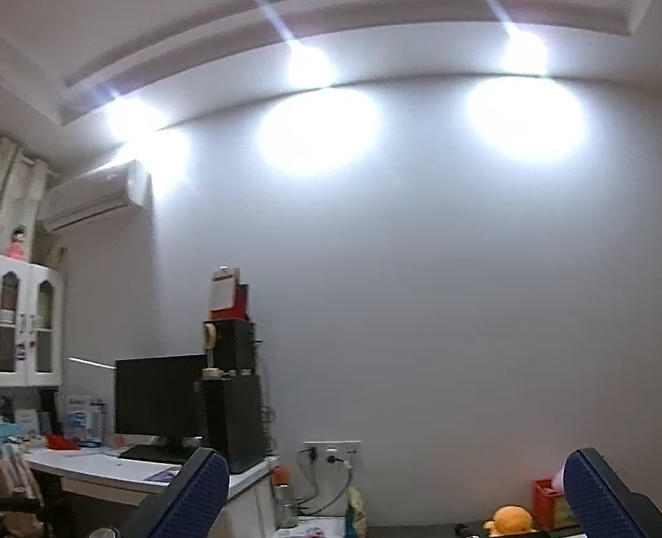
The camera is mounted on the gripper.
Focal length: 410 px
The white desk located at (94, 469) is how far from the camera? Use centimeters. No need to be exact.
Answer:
129
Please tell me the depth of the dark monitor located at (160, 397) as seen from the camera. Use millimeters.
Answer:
1623
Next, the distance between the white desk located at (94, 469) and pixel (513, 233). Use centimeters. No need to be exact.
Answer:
204
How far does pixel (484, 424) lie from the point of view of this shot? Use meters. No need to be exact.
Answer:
1.46
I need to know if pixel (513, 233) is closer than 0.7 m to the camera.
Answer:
no
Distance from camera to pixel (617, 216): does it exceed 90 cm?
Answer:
yes
